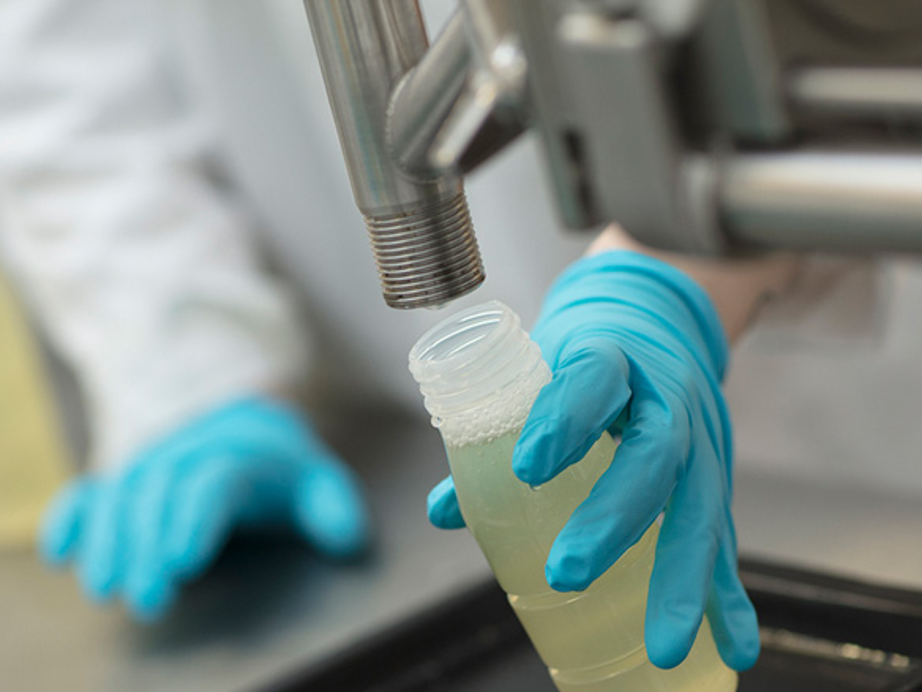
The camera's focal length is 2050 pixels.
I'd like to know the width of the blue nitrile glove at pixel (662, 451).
Approximately 11.8 centimetres
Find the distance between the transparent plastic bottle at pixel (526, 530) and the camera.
Approximately 79.8 centimetres
